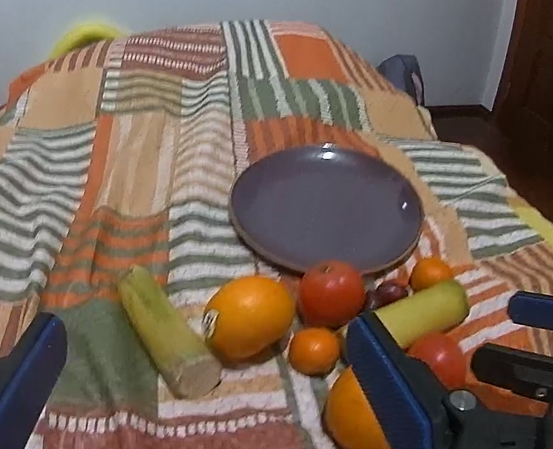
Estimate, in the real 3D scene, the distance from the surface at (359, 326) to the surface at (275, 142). 40.1 cm
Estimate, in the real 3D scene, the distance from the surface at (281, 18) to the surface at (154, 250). 133.4 cm
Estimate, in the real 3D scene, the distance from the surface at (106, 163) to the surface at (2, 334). 24.7 cm
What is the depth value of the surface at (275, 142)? 48.8 cm
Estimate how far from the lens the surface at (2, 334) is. 24.9 cm
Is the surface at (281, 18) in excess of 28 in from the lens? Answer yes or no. Yes
